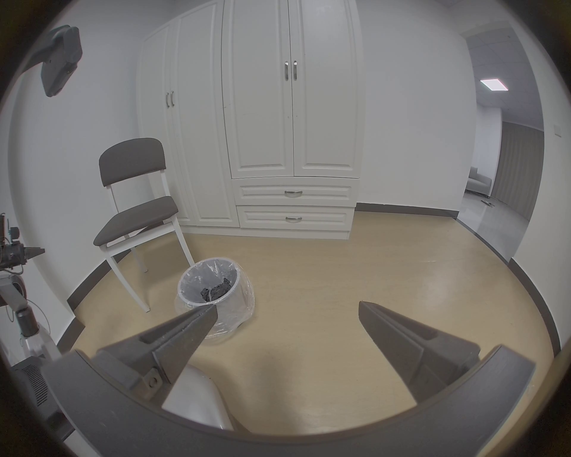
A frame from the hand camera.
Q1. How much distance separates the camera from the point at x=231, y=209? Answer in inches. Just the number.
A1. 41.6

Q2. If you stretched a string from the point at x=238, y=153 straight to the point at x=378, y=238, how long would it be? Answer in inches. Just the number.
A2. 45.3

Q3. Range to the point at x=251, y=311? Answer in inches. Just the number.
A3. 20.7

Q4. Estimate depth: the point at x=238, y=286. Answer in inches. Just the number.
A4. 18.7

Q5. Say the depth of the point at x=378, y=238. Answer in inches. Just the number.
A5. 42.6

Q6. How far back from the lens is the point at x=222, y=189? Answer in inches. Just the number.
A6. 38.8

